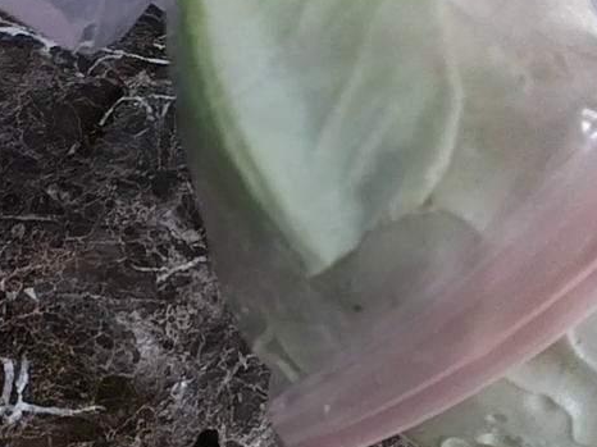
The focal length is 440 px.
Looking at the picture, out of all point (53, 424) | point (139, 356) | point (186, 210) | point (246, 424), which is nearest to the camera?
point (53, 424)

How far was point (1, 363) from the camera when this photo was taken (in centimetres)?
16.8

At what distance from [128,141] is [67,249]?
0.102 metres

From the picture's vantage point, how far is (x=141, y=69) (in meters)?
0.336

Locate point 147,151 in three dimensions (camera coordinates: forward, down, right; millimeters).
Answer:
(304, -52, -109)

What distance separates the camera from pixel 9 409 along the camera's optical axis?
0.162 m

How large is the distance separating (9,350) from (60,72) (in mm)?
198

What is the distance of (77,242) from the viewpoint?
9.08 inches

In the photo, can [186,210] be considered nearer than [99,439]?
No

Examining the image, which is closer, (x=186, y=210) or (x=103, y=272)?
(x=103, y=272)

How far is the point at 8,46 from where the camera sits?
24.0 centimetres

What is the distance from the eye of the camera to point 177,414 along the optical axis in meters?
0.231

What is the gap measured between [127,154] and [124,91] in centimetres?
6.1

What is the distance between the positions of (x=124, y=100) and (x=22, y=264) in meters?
0.161

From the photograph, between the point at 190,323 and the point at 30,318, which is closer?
the point at 30,318

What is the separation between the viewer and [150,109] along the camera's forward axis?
32.5 cm

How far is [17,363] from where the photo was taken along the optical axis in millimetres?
175

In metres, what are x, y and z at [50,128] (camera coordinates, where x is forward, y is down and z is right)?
(0.245, -0.061, -0.158)

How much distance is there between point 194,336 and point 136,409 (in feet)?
0.211

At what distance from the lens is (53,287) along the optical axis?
8.16 inches

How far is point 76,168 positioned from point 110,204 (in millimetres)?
32

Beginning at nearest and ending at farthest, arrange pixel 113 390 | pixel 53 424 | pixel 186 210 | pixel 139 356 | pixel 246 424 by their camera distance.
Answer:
pixel 53 424, pixel 113 390, pixel 139 356, pixel 246 424, pixel 186 210

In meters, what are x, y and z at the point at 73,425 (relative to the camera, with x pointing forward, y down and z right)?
(0.182, 0.102, -0.109)
